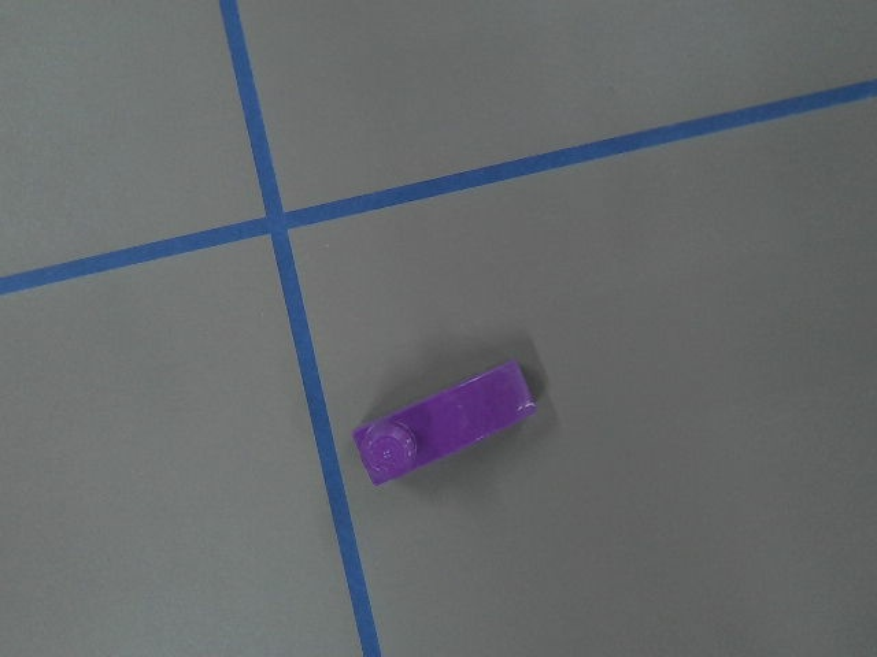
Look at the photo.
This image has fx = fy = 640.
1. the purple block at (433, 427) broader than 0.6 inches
Yes
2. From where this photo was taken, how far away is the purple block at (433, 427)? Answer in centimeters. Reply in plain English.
The purple block at (433, 427) lies at roughly 31.8 centimeters from the camera.
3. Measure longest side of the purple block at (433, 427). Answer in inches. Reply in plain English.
The longest measurement of the purple block at (433, 427) is around 3.7 inches.
